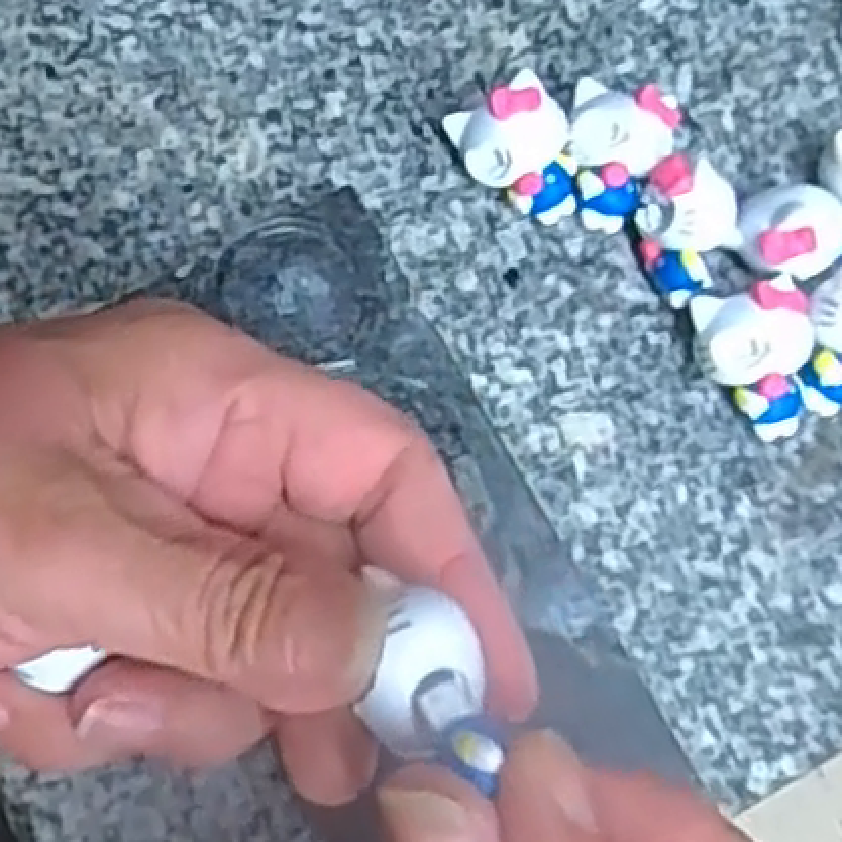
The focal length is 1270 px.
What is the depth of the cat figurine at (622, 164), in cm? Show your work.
Endpoints: (608, 88), (609, 232)
Real size ≈ 3.5 cm
Apparent size = √((609 − 608)² + (232 − 88)²) = 144 px
Distance = focal length × real size ÷ apparent size = 1270 × 3.5 ÷ 144 = 30.9 cm
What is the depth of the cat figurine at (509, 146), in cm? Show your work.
Endpoints: (489, 89), (568, 216)
Real size ≈ 3.6 cm
Apparent size = √((568 − 489)² + (216 − 89)²) = 150 px
Distance = focal length × real size ÷ apparent size = 1270 × 3.6 ÷ 150 = 30.5 cm
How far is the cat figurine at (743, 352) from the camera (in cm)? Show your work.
Endpoints: (762, 281), (763, 442)
Real size ≈ 3.8 cm
Apparent size = √((763 − 762)² + (442 − 281)²) = 161 px
Distance = focal length × real size ÷ apparent size = 1270 × 3.8 ÷ 161 = 30.0 cm
